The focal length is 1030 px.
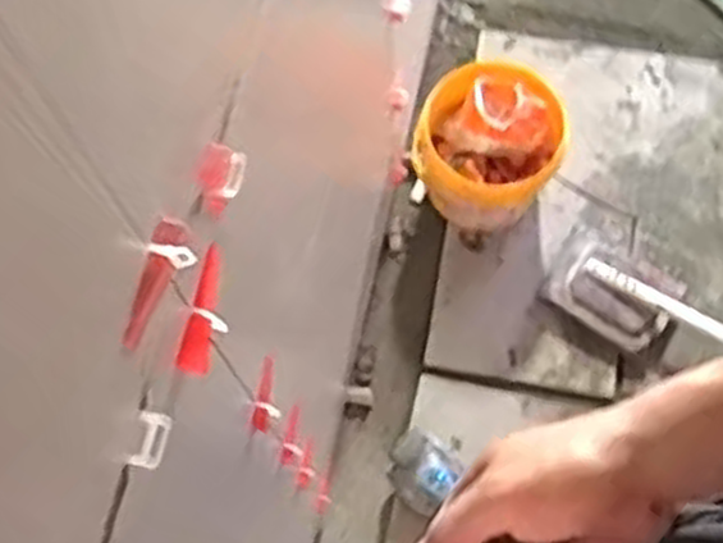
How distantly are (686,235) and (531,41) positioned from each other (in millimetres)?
478

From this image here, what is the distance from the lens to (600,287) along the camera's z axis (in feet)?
5.777

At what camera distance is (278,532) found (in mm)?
1693

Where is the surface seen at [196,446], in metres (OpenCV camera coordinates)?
(-0.266, 0.282, 1.663)

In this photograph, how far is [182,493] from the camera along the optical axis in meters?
1.638

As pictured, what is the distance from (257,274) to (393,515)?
0.466 meters

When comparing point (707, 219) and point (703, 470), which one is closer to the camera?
point (703, 470)

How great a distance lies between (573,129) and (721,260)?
0.363m

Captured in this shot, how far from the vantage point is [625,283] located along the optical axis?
5.745 feet

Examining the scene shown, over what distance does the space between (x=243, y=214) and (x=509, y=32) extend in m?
0.659

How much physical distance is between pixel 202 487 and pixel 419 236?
570mm

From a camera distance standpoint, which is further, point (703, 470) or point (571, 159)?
point (571, 159)

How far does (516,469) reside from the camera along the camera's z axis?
0.454 metres

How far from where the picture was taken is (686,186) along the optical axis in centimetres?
189.4

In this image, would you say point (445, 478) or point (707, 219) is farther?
point (707, 219)

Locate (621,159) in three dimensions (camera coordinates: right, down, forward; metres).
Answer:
(0.487, -0.210, 1.909)

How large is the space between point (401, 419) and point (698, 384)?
53.44 inches

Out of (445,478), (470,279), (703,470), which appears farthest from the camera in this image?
(470,279)

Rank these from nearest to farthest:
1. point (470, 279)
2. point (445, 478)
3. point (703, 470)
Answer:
point (703, 470)
point (445, 478)
point (470, 279)

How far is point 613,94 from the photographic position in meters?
1.953

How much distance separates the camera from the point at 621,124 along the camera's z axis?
193.1cm

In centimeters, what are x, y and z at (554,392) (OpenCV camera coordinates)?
(33.8, 21.1, 178.1)

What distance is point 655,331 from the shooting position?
1750 mm
